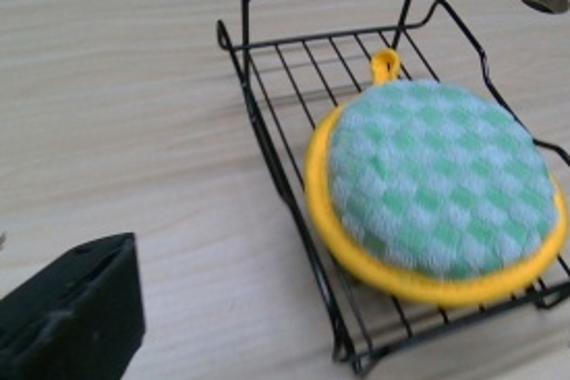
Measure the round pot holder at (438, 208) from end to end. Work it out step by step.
True size ~ 11.9 cm
Opposite edges: (314, 133), (556, 256)
Apparent size = sqrt((556 - 314)**2 + (256 - 133)**2) = 271 px
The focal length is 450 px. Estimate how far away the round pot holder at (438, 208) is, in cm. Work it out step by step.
Distance from the camera = focal length * true size / apparent size = 450 * 11.9 / 271 = 19.8 cm
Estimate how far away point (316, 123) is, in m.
0.29
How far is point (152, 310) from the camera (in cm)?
21.4
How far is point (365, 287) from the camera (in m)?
0.23
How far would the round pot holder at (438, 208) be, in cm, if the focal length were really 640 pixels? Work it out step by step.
Distance from the camera = focal length * true size / apparent size = 640 * 11.9 / 271 = 28.1 cm
